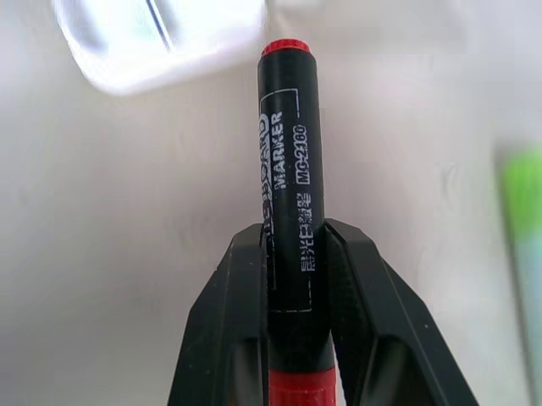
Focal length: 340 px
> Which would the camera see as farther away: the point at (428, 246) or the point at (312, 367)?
The point at (428, 246) is deeper.
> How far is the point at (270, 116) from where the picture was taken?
Roughly 9.0 centimetres from the viewpoint.
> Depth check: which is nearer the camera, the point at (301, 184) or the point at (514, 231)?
the point at (301, 184)
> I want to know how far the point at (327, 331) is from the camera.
I'd say 8.2 centimetres.
